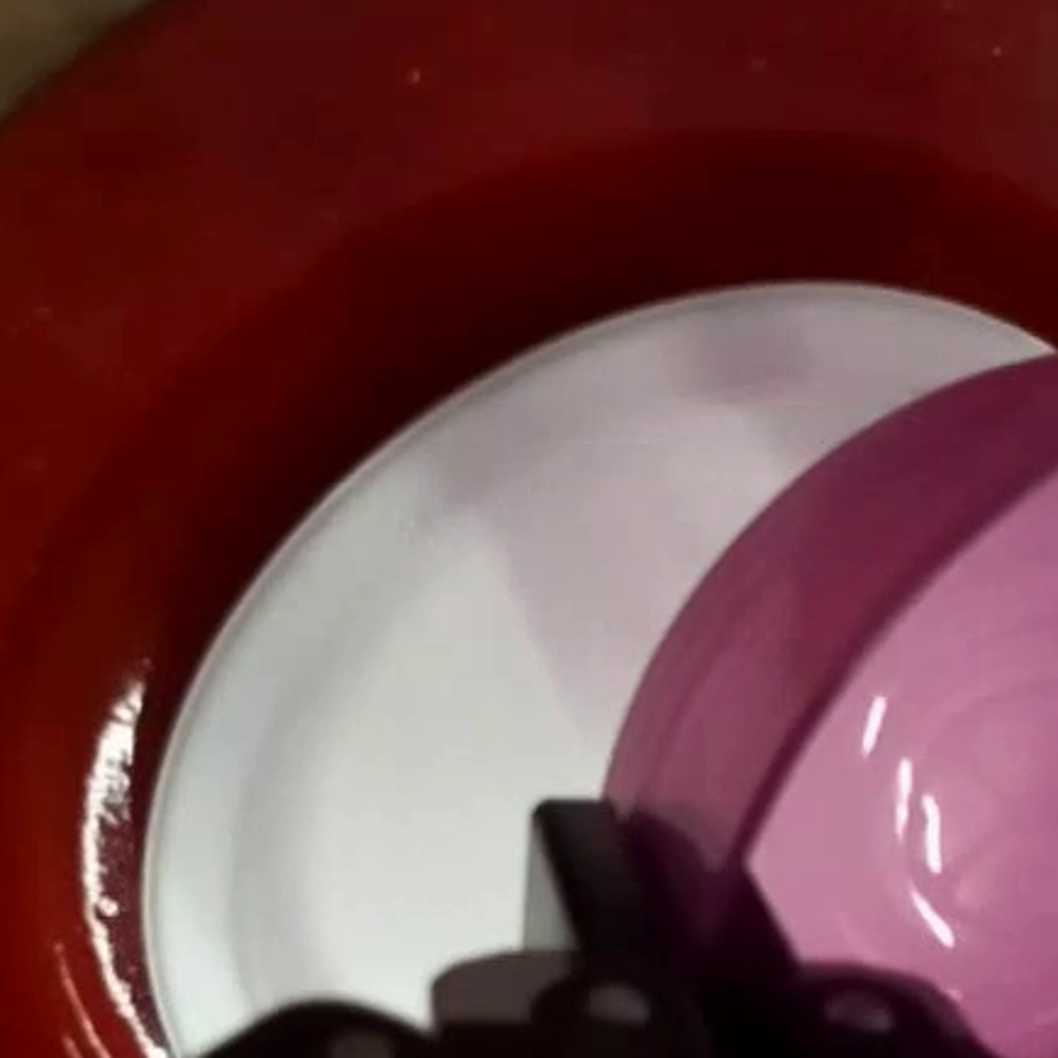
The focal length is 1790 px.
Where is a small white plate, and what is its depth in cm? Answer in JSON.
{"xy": [420, 671], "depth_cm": 22.6}
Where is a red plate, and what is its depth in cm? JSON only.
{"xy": [593, 86], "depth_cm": 19.5}
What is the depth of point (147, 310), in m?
0.195
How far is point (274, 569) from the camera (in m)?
0.209
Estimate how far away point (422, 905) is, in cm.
24.3
